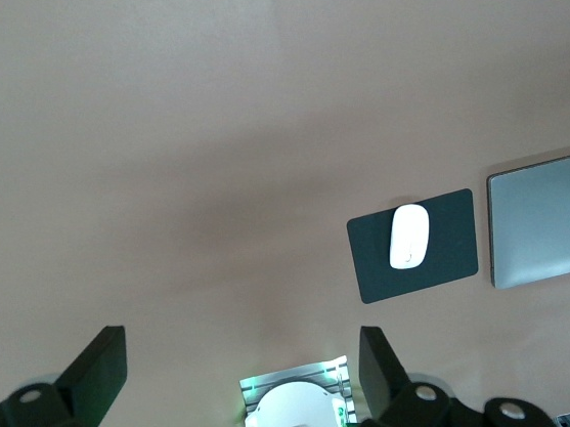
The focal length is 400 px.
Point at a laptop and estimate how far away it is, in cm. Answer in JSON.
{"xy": [542, 233], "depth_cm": 65.1}
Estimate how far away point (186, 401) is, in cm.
71.5
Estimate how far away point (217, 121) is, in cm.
55.8
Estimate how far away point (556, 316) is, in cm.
72.2
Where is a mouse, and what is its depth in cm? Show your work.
Location: (409, 238)
Opposite edges: (391, 236), (428, 236)
Span in pixels = 428 - 391 = 37 px
Physical span ≈ 5.8 cm
Depth = focal length · physical span / span in pixels = 400 · 5.8 / 37 = 62.7 cm
